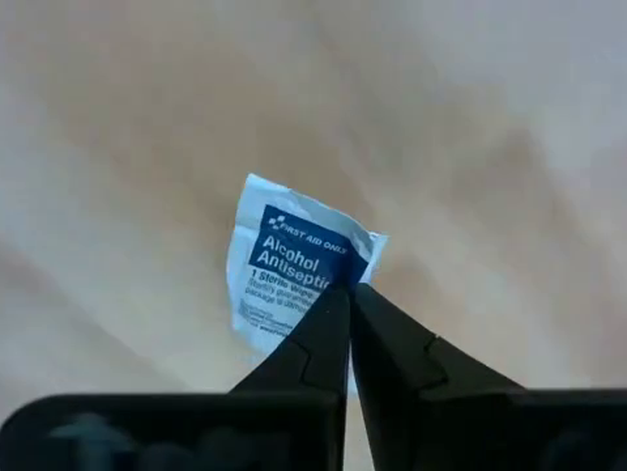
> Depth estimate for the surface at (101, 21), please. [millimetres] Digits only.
102
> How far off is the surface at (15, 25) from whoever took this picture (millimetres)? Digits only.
103
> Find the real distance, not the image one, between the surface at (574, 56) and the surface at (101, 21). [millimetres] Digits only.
118
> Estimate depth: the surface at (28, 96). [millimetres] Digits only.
110
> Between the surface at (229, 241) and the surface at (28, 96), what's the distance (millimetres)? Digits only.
65
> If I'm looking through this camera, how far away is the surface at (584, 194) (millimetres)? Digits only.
125
